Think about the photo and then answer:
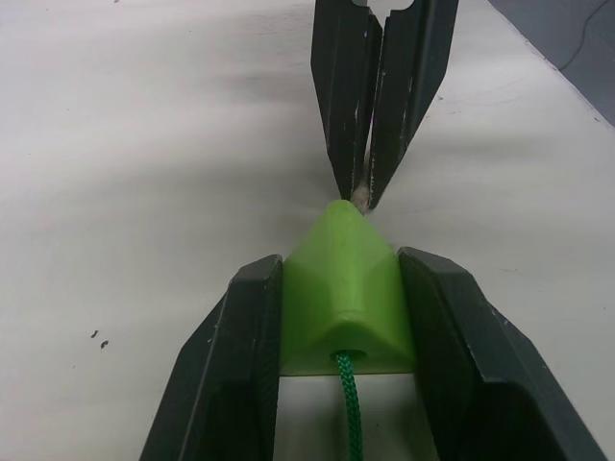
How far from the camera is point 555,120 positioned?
0.131 m

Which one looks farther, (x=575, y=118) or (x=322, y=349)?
(x=575, y=118)

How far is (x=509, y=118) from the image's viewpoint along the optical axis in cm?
13.3

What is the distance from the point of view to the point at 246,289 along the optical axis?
0.074 meters

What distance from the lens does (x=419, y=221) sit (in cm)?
10.8

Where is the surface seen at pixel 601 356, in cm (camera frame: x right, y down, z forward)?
(6.6, 2.9, 8.4)

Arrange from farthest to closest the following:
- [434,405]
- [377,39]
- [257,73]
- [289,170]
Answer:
[257,73] > [289,170] > [377,39] > [434,405]

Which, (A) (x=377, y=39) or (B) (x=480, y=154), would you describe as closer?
(A) (x=377, y=39)

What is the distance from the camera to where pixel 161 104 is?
0.495 feet

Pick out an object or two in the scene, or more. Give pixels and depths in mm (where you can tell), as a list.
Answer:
- lime green block [343, 303]: 73 mm
- green lace [349, 413]

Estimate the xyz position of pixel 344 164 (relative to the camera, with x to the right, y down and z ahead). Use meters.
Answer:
(0.010, -0.018, 0.106)

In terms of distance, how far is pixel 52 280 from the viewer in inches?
4.16

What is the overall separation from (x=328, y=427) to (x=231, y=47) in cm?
16.1

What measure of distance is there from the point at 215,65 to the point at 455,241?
0.125 m

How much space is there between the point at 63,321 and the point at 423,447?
92 mm

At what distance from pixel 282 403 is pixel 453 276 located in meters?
0.046

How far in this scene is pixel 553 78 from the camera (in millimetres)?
146

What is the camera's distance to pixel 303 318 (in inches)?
3.08
